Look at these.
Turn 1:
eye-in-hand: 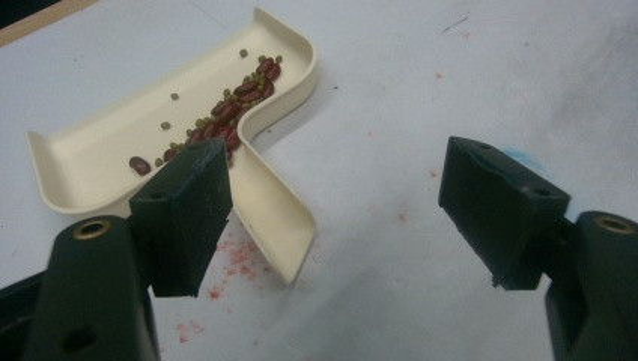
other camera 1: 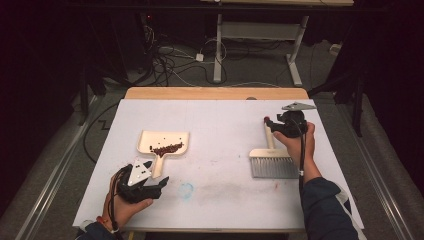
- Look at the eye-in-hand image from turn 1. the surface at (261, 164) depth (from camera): 0.175 m.
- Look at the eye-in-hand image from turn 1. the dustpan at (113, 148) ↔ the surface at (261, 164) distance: 0.104 m.
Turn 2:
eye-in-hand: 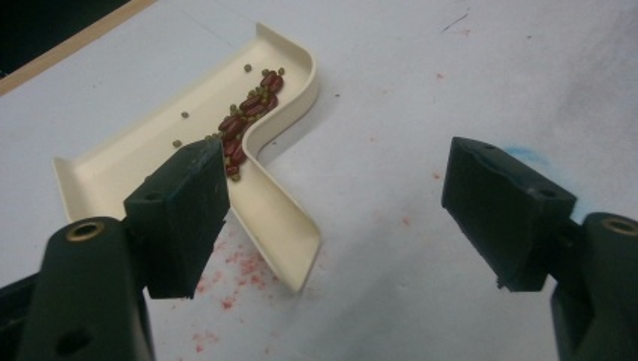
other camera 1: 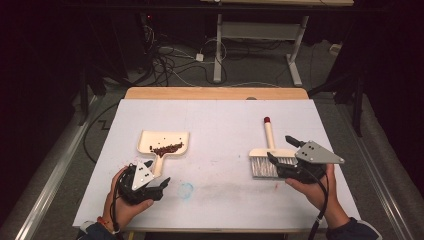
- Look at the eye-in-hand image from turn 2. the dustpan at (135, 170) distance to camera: 0.214 m.
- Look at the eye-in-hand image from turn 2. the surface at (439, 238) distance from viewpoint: 0.145 m.
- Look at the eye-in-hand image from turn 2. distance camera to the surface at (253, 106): 0.214 m.
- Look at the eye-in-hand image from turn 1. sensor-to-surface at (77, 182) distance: 0.194 m.
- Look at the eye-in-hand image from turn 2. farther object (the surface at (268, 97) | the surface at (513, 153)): The surface at (268, 97).
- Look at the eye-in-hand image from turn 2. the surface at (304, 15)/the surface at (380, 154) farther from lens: The surface at (304, 15).
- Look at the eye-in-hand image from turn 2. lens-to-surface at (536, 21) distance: 0.203 m.
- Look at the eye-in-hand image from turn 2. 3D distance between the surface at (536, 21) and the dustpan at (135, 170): 0.274 m.
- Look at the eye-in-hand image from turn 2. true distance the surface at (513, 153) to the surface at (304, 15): 0.195 m.
